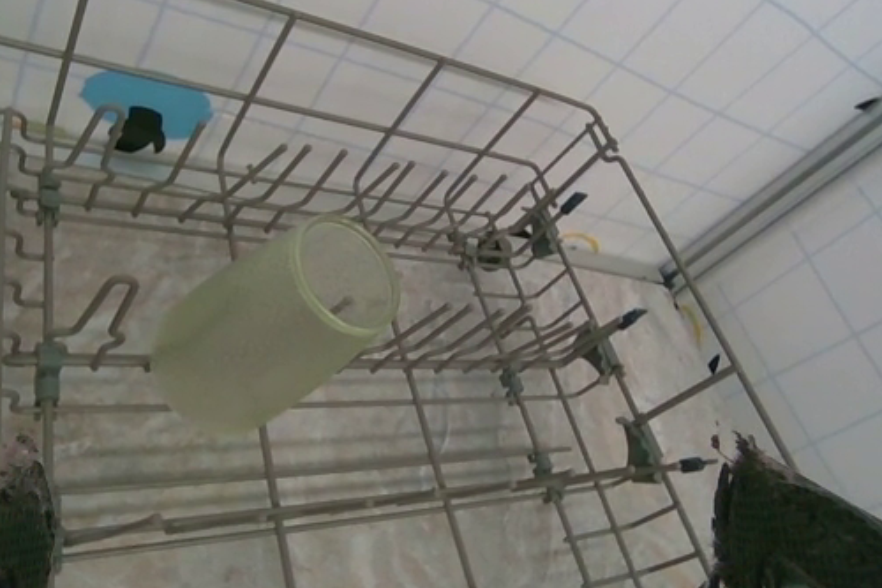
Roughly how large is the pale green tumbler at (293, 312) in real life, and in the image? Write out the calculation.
Real size ≈ 12.9 cm
Edges: (167, 397), (384, 252)
Size in pixels = √((384 − 167)² + (397 − 252)²) = 261 px
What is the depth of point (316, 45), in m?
0.483
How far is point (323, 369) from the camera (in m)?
0.302
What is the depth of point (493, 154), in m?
0.552
